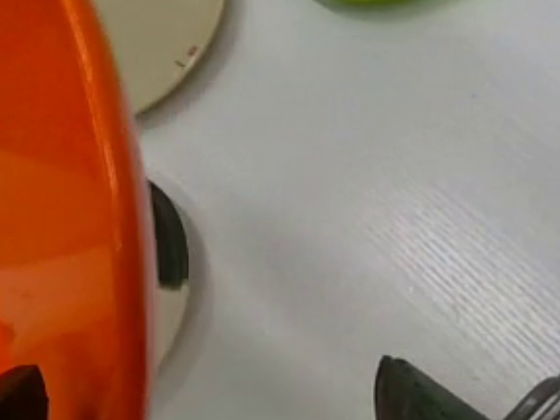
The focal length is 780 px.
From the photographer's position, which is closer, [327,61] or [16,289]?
[16,289]

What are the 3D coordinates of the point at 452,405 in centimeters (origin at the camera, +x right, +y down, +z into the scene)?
(2.6, 2.9, 11.5)

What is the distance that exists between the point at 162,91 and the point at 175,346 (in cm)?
15.8

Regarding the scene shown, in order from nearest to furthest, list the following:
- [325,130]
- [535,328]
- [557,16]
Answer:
[535,328] → [557,16] → [325,130]

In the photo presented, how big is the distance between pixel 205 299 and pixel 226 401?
58 millimetres

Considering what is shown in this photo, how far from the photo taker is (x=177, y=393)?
0.40 metres

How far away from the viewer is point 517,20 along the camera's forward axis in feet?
1.29

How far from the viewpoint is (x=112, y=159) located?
0.343 feet

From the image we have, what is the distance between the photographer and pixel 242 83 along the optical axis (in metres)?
0.46

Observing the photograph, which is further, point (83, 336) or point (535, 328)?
point (535, 328)

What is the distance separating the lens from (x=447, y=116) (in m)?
0.39

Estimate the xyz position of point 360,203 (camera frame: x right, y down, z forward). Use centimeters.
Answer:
(4.0, -0.3, 39.5)

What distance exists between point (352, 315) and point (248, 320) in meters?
0.06

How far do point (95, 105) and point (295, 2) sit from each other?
14.73 inches

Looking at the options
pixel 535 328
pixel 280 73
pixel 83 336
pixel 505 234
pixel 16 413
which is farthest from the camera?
pixel 280 73

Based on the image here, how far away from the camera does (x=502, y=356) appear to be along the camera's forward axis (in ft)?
1.10

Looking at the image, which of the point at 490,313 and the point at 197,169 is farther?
the point at 197,169

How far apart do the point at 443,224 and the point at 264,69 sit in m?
0.15

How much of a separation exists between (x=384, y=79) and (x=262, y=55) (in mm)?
81

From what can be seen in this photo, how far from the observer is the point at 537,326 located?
334 millimetres

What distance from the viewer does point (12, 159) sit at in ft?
0.57

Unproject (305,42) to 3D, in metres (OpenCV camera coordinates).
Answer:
(0.014, -0.094, 0.449)

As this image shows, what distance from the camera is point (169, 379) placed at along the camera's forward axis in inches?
16.07
